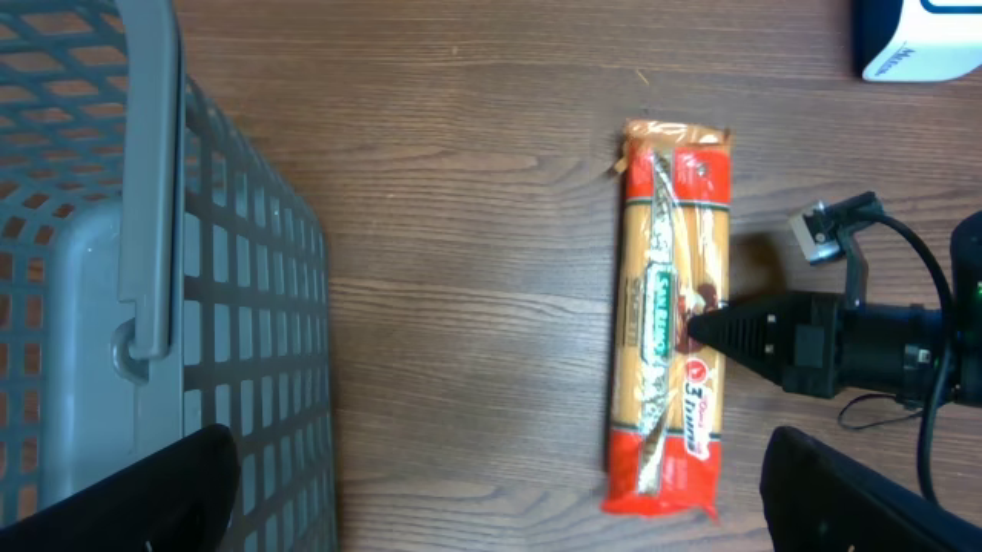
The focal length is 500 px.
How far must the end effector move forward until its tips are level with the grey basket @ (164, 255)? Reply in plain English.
For the fingertips to be even with the grey basket, the arm must advance 81 mm.
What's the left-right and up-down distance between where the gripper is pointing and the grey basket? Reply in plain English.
Before approaching the grey basket, the arm must first move 109 mm left and 6 mm up.
